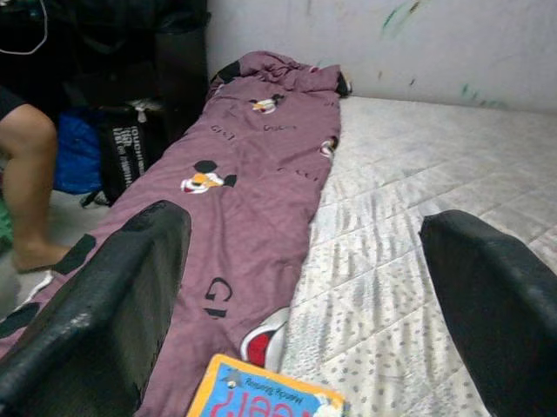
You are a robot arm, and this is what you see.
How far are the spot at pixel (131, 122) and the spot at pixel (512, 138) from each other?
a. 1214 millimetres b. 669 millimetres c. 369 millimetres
a.
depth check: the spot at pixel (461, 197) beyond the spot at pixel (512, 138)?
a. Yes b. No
b.
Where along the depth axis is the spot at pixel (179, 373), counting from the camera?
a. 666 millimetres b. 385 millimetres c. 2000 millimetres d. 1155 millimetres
b.
